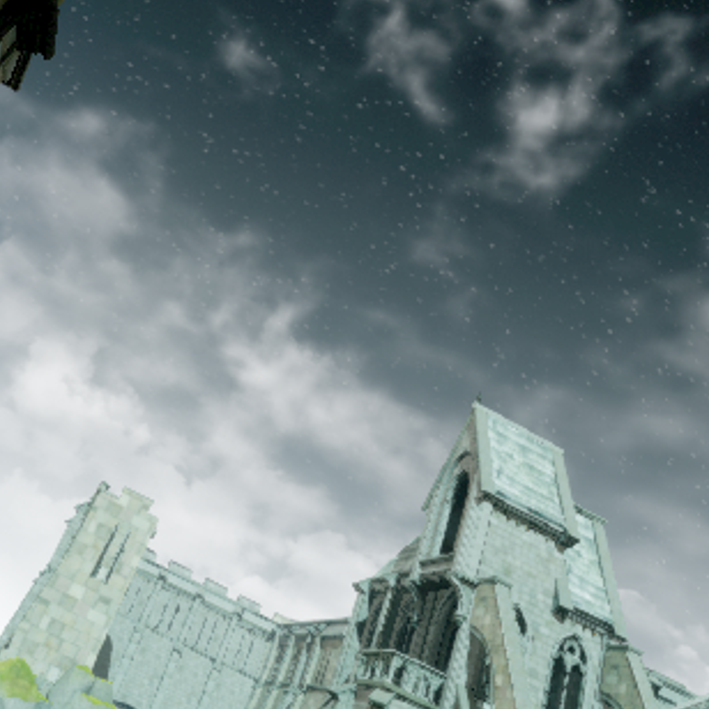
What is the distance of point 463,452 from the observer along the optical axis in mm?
39346

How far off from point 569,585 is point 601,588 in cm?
231

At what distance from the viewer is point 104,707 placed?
142ft

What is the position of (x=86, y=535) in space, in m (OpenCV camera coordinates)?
(-18.85, 12.59, 48.89)

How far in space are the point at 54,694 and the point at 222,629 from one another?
22078 mm

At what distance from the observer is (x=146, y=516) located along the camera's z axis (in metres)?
51.2

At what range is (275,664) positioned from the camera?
63.2 m

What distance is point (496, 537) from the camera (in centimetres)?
3578

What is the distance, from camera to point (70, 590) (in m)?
47.1

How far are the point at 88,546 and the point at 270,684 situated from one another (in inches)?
879

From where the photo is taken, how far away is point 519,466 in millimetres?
38867

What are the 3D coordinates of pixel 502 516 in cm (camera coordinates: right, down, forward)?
(657, 765, 3634)

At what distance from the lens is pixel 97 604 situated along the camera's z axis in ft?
156

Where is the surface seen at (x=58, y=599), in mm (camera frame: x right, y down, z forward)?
(-19812, 16296, 46430)

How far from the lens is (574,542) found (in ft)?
121
